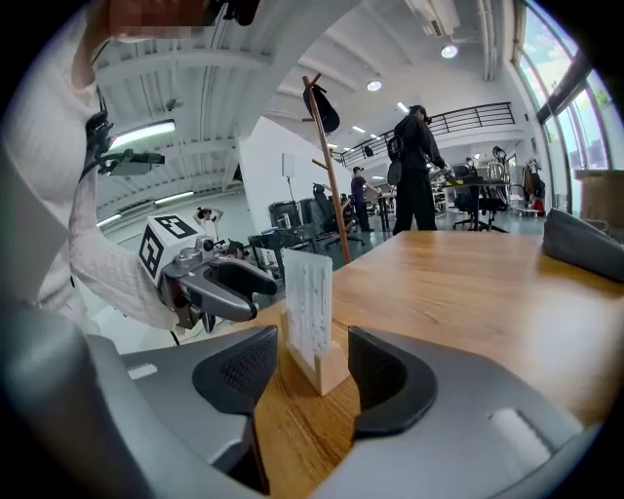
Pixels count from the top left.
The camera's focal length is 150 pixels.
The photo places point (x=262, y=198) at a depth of 2.73 meters.
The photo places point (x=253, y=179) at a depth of 2.53 meters.
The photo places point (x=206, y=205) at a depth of 3.95 meters.
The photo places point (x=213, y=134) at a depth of 2.09 meters.
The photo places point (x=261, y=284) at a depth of 0.21 meters.
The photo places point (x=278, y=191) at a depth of 2.93 meters.
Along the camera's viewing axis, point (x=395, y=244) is 0.56 meters out.
